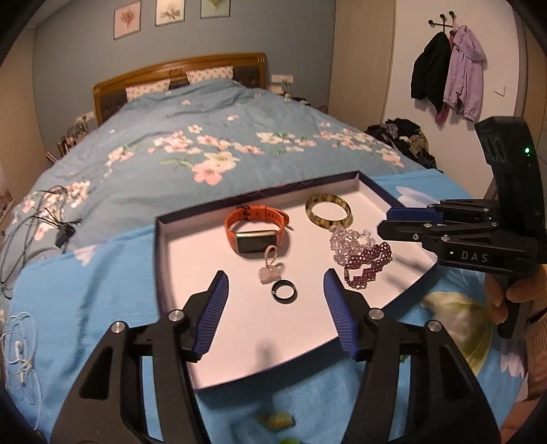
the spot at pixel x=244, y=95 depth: 1.478 m.
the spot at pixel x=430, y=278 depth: 0.194 m.
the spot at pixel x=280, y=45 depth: 1.678 m.
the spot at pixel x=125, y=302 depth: 0.160 m.
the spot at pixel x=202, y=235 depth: 0.236 m.
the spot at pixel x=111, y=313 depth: 0.146 m.
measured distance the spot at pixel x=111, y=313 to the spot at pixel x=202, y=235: 0.141 m.
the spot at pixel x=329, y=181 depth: 0.296 m.
